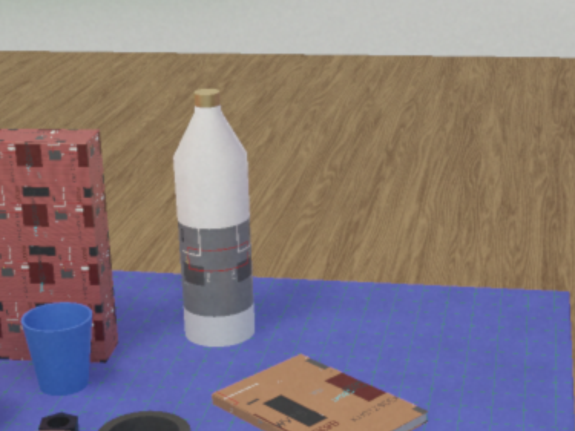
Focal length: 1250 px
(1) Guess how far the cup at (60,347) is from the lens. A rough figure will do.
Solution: about 1.4 m
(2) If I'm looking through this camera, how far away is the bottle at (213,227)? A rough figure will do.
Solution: about 1.5 m
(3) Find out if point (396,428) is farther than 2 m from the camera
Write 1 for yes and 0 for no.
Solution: 0
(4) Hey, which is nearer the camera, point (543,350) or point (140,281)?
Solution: point (543,350)
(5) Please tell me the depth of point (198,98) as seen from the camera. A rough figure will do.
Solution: about 1.5 m
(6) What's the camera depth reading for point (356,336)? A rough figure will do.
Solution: about 1.5 m
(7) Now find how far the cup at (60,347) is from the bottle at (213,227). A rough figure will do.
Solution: about 0.2 m
